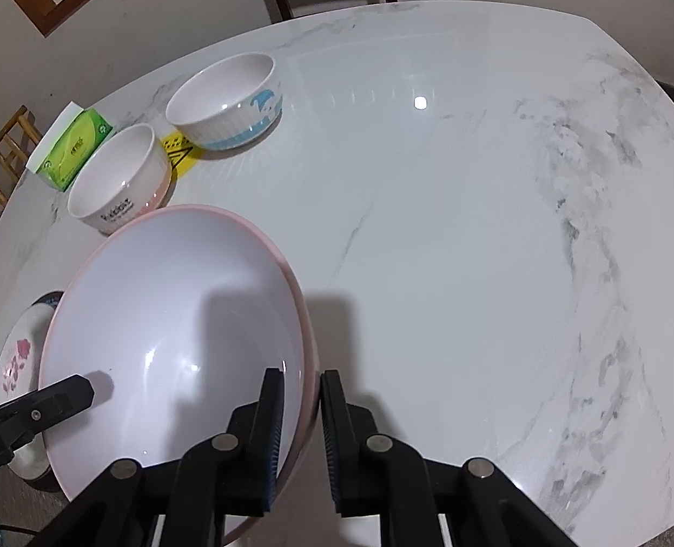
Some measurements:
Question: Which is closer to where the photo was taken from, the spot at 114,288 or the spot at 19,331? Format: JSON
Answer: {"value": "spot at 114,288"}

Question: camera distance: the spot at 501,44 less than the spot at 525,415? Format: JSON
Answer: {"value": false}

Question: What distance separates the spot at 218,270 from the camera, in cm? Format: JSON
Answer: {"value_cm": 16.1}

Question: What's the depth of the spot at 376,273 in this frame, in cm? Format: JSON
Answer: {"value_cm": 21.3}

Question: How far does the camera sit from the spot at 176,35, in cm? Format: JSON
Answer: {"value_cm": 83.3}

